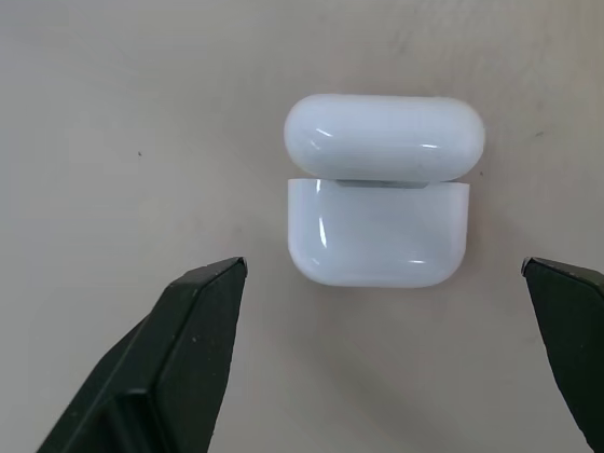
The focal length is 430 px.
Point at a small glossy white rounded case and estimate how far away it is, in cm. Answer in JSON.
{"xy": [382, 222], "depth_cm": 11.4}
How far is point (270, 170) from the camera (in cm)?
13.0
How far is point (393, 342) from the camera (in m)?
0.132
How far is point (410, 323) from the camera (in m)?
0.132
